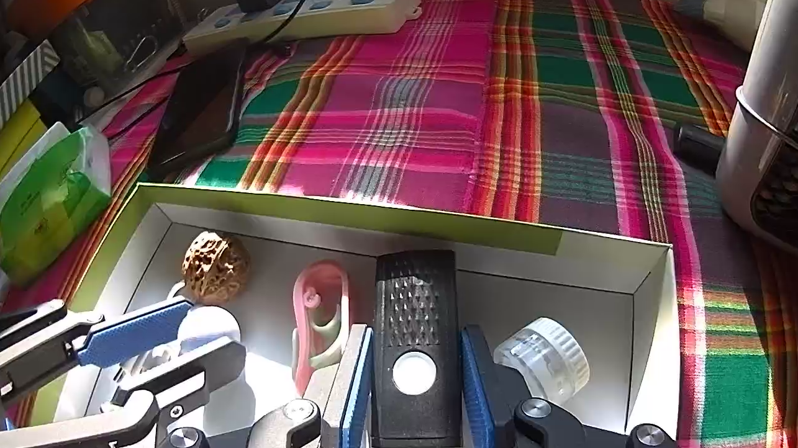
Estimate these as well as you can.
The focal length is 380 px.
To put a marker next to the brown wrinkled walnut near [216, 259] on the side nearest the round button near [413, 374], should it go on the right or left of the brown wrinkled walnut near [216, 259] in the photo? right
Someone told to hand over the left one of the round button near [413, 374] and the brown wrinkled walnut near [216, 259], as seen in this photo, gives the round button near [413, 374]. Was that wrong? yes
